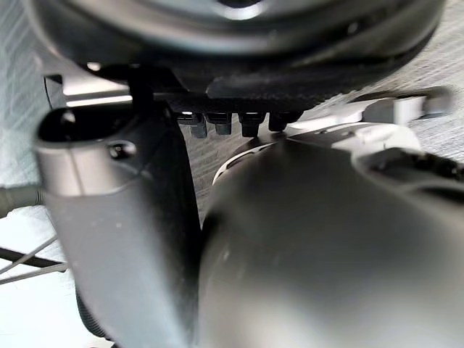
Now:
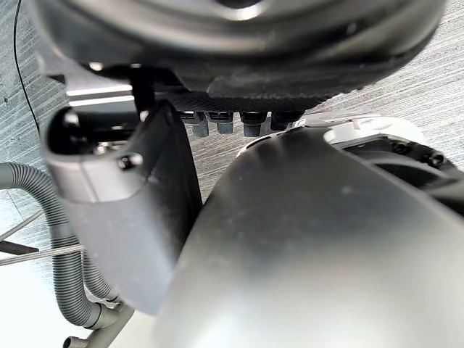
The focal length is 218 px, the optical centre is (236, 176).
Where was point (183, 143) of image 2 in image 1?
on the gripper
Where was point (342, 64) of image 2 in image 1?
on the gripper
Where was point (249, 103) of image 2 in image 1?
on the gripper
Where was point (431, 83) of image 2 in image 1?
[454, 70]
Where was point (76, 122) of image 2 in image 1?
on the gripper
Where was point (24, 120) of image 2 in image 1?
hidden
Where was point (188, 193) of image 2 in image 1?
on the gripper
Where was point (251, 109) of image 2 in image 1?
on the gripper
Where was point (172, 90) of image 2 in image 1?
on the gripper
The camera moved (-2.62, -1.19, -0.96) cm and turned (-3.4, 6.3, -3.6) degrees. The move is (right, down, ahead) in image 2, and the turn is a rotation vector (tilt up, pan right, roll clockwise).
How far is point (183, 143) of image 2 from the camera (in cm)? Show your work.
In image 1: it moves with the camera, so can't triangulate
Depth ≈ 7.4 cm
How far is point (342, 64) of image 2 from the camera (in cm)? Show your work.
In image 1: it moves with the camera, so can't triangulate
Depth ≈ 4.9 cm
